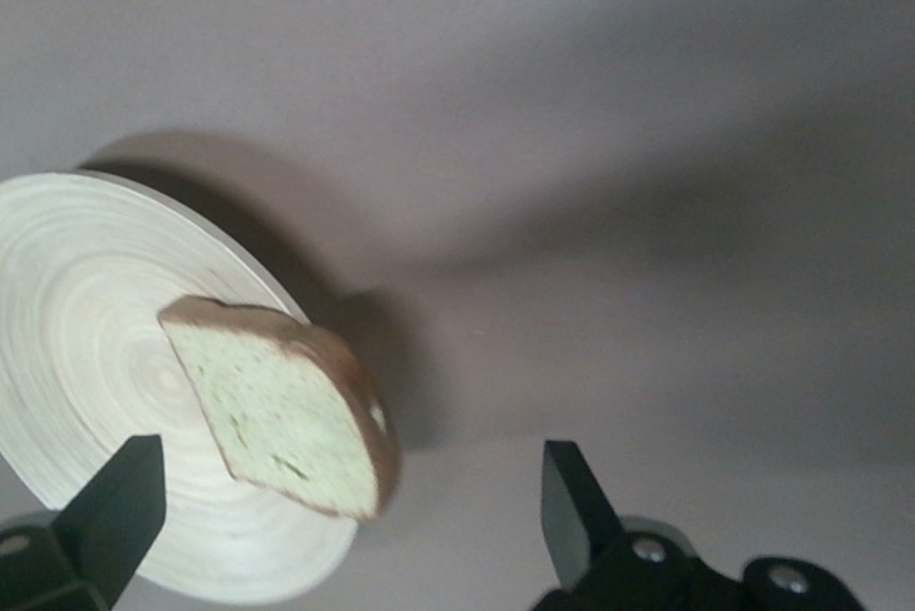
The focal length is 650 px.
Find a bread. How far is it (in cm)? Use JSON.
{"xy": [291, 405], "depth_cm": 30.7}
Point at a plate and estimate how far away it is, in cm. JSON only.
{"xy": [62, 263], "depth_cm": 38.4}
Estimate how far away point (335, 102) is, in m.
0.304
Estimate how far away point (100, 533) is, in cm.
11.8
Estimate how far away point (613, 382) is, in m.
0.303
